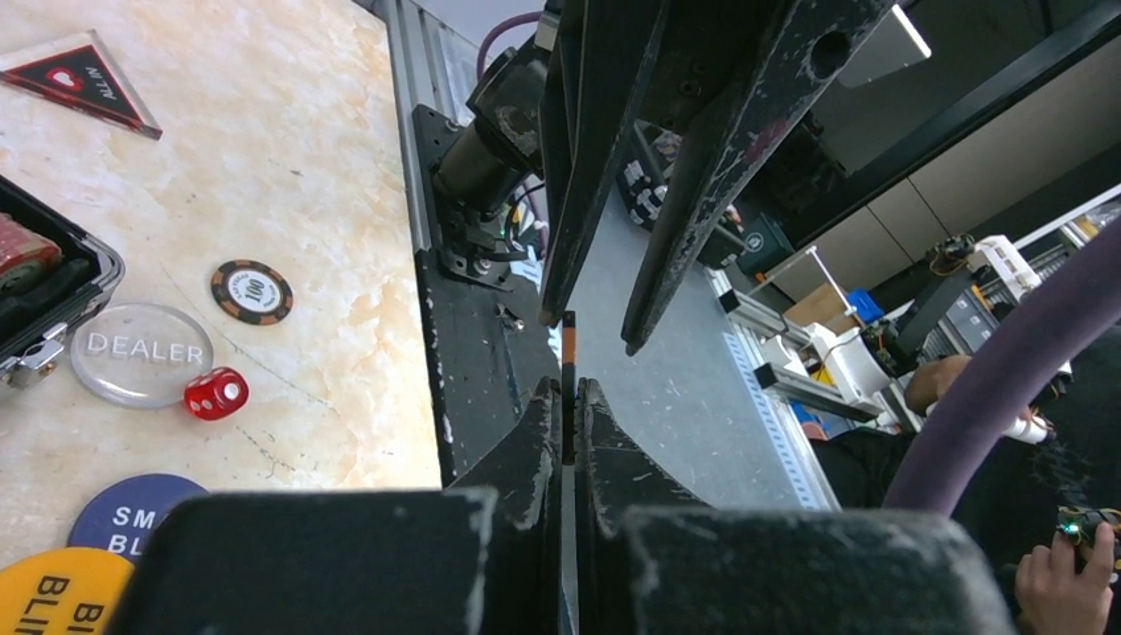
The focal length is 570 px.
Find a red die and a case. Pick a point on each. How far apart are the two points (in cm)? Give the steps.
Red die: pixel (216, 393), depth ~ 23.8 cm
Case: pixel (48, 311), depth ~ 19.8 cm
Offset in the image plane ~ 4.9 cm
Depth offset = 23.8 - 19.8 = 4.0 cm
Distance = sqrt(offset in the image plane**2 + depth offset**2) = sqrt(4.9**2 + 4.0**2) = 6.3 cm
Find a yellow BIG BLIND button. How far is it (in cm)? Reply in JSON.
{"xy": [64, 585], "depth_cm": 18.3}
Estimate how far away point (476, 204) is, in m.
0.461
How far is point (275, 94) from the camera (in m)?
0.400
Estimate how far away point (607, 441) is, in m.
0.100
